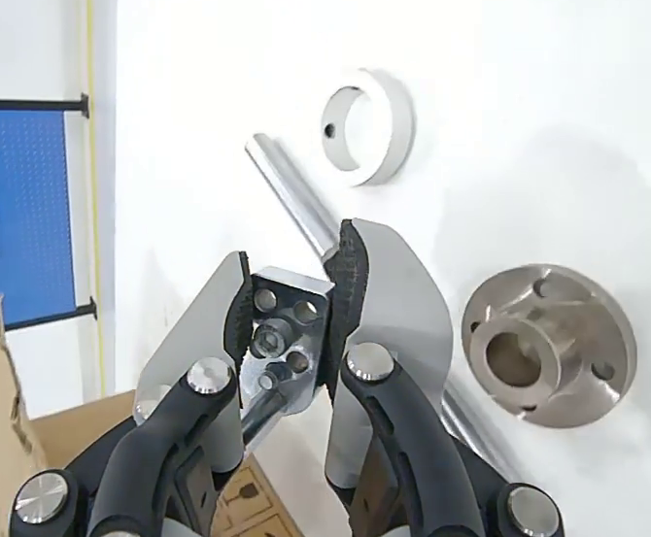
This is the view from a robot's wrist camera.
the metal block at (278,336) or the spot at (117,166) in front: metal block at (278,336)
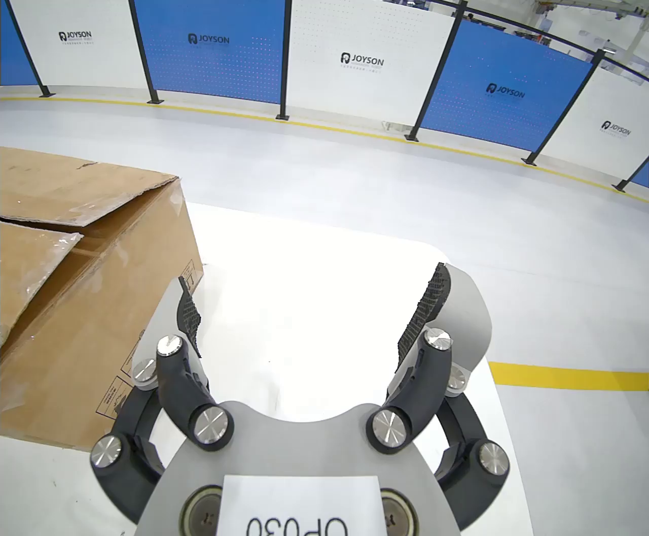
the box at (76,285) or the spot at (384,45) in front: box at (76,285)
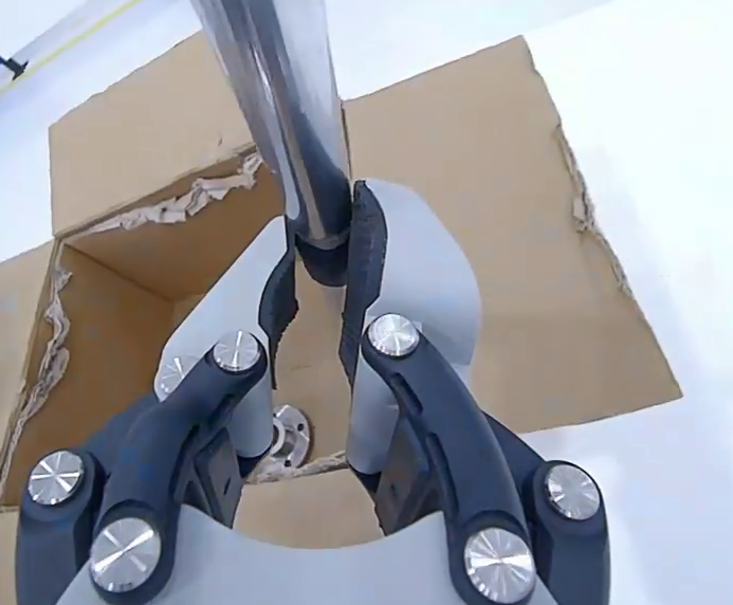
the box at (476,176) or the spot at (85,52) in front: box at (476,176)
